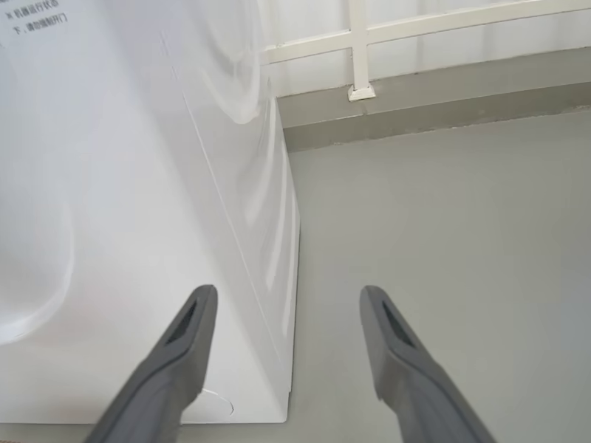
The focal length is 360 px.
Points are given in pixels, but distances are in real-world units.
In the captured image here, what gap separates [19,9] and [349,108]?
845mm

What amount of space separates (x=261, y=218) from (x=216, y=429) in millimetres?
272

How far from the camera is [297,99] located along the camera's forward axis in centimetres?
102.6

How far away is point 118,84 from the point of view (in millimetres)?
169

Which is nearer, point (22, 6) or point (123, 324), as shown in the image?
point (22, 6)

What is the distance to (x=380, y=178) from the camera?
800 mm

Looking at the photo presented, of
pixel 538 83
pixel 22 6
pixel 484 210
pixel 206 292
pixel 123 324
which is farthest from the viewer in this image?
pixel 538 83

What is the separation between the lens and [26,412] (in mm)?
418

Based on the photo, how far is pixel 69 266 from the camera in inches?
9.84

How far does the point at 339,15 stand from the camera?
900mm

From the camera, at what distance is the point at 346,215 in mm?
720

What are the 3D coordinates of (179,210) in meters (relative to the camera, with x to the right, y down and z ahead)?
(-0.071, -0.007, 0.214)

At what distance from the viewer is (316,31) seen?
922mm

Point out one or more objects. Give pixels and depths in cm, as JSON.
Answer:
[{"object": "white railing", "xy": [359, 31], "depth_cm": 86.8}]

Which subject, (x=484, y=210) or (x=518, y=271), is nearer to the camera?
(x=518, y=271)

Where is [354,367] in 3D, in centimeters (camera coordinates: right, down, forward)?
(7.5, 19.0, 46.5)

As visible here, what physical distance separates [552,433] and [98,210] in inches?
18.62

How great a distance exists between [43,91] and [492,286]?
564 millimetres
